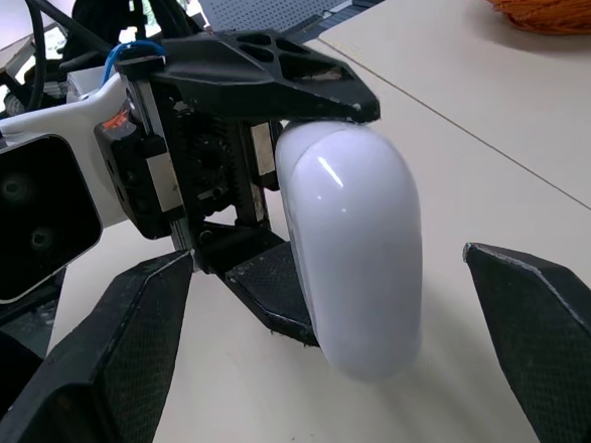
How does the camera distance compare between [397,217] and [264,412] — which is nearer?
[397,217]

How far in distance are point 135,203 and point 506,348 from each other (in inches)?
4.73

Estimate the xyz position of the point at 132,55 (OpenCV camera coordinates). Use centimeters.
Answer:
(-5.4, -5.5, 12.8)

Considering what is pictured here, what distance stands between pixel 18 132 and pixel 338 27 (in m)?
0.599

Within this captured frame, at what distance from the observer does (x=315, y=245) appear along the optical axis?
0.068 m

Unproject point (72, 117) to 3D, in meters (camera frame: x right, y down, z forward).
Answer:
(-0.084, -0.039, 0.147)

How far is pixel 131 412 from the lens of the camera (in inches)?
2.55

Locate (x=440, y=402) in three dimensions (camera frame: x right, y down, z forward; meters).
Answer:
(0.072, 0.090, 0.193)

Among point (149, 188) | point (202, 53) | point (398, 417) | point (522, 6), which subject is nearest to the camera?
point (202, 53)

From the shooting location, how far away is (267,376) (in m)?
0.235

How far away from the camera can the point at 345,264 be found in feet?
0.218

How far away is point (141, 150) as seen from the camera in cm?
13.2

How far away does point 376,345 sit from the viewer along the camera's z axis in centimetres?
7.4

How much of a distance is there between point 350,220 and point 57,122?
0.132 meters

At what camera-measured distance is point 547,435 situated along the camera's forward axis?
69 millimetres

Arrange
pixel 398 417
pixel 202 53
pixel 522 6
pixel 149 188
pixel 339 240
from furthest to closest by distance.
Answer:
pixel 522 6 → pixel 398 417 → pixel 149 188 → pixel 202 53 → pixel 339 240

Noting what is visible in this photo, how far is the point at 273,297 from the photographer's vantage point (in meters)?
0.118

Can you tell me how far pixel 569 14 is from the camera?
1.127 ft

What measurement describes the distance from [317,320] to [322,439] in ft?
0.501

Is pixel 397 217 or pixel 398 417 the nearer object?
pixel 397 217

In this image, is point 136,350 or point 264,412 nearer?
point 136,350

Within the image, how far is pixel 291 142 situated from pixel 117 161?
0.078 meters

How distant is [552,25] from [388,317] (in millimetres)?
435
